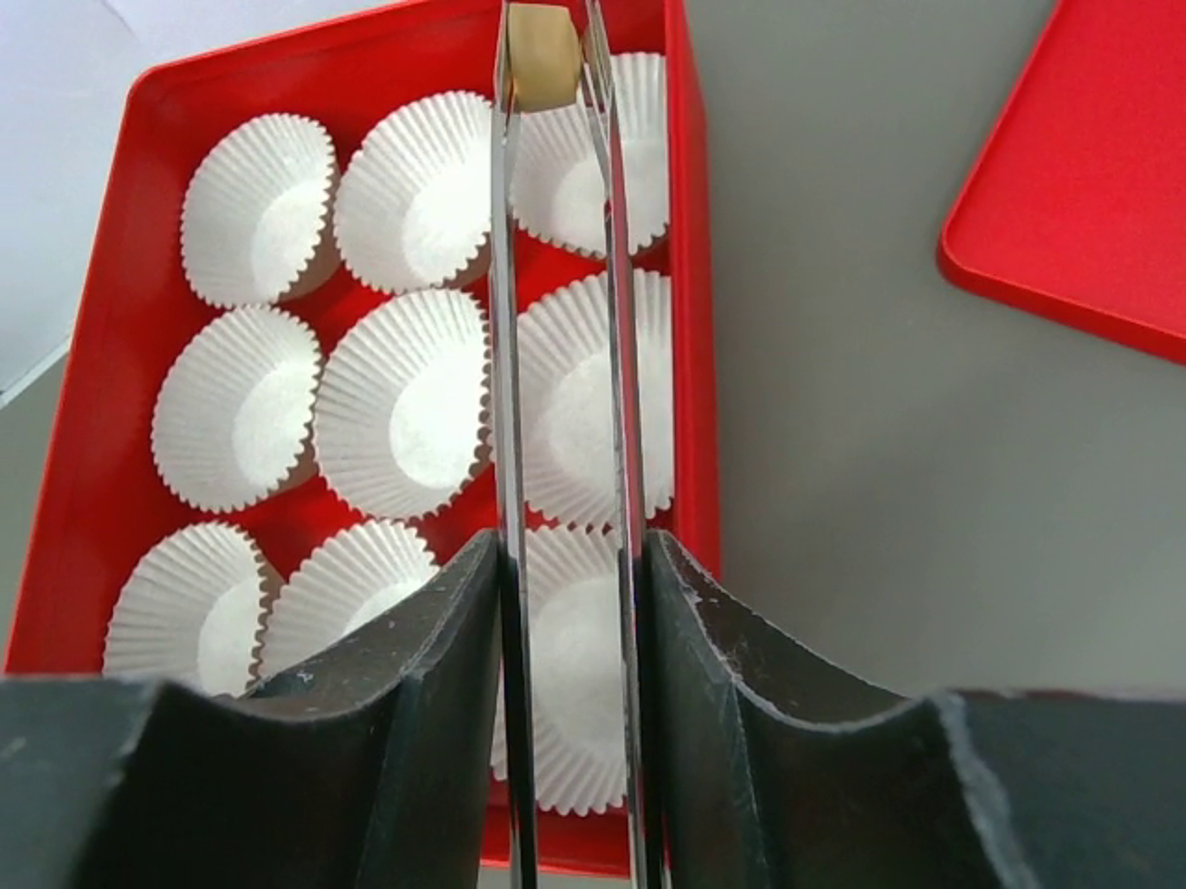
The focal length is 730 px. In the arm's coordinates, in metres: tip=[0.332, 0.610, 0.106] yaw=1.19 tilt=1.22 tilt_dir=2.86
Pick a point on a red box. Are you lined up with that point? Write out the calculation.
Red box: at (343, 73)
Spot straight below the gripper: (648, 600)
Gap right in the image ~ -0.097 m
Gap up in the image ~ 0.184 m
Image right, in the arm's axes = (cos(yaw), sin(yaw)) = (cos(1.19), sin(1.19)) = (0.372, 0.928)
Image up, in the arm's axes = (-sin(yaw), cos(yaw)) = (-0.928, 0.372)
Move = gap right * image right + gap up * image up = -0.097 * (0.372, 0.928) + 0.184 * (-0.928, 0.372) = (-0.207, -0.022) m
Target = tip + move = (0.332, 0.610) + (-0.207, -0.022) = (0.125, 0.588) m
Length of the move = sqrt((-0.207)**2 + (-0.022)**2) = 0.208 m
Lined up (within 0.02 m)? 0.208 >= 0.02, so no
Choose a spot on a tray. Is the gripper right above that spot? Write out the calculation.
Tray: at (1064, 230)
Spot straight below the gripper: (648, 600)
Gap right in the image ~ 0.132 m
Gap up in the image ~ 0.103 m
Image right, in the arm's axes = (cos(yaw), sin(yaw)) = (cos(1.19), sin(1.19)) = (0.372, 0.928)
Image up, in the arm's axes = (-sin(yaw), cos(yaw)) = (-0.928, 0.372)
Move = gap right * image right + gap up * image up = 0.132 * (0.372, 0.928) + 0.103 * (-0.928, 0.372) = (-0.046, 0.161) m
Target = tip + move = (0.332, 0.610) + (-0.046, 0.161) = (0.286, 0.771) m
Length of the move = sqrt((-0.046)**2 + 0.161**2) = 0.167 m
Lined up (within 0.02 m)? 0.167 >= 0.02, so no
